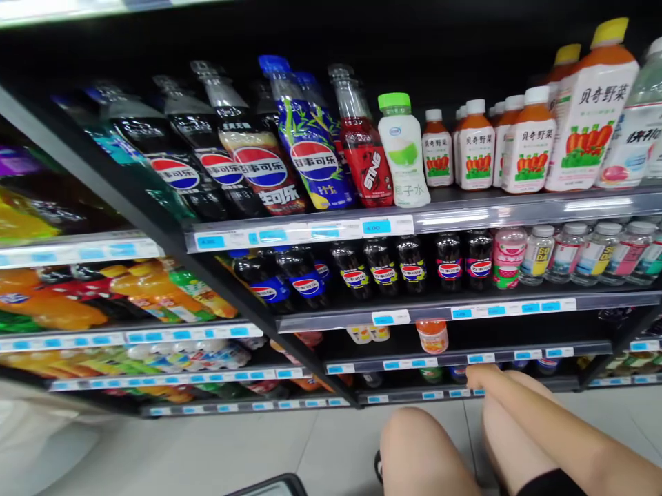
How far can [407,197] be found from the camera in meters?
0.32

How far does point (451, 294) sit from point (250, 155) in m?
0.49

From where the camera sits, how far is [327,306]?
1.924 feet

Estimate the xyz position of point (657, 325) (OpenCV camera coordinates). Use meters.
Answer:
(0.859, 0.296, 0.310)

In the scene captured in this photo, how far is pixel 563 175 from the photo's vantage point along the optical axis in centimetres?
22.1

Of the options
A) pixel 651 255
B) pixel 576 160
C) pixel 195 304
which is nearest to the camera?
pixel 576 160

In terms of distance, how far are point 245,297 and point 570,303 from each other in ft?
2.28

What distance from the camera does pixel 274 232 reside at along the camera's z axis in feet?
1.32

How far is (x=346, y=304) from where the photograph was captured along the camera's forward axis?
57.1 centimetres

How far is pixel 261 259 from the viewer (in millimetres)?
554

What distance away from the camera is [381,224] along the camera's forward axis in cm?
32.9

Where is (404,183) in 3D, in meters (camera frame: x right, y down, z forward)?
(0.102, -0.127, 0.311)

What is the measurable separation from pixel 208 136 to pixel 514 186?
1.452ft

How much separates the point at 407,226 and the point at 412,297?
29.5cm

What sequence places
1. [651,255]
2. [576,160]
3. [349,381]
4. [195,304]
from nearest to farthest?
[576,160] → [651,255] → [195,304] → [349,381]

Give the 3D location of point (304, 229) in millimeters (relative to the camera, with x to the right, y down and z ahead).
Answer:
(-35, -38, 379)

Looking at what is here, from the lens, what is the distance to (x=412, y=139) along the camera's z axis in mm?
273

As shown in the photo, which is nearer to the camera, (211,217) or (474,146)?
(474,146)

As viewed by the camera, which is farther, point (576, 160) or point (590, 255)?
point (590, 255)

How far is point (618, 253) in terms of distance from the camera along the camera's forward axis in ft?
0.85

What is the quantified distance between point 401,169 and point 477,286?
0.37m

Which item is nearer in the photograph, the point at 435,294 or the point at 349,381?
the point at 435,294

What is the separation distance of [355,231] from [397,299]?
29.6 cm
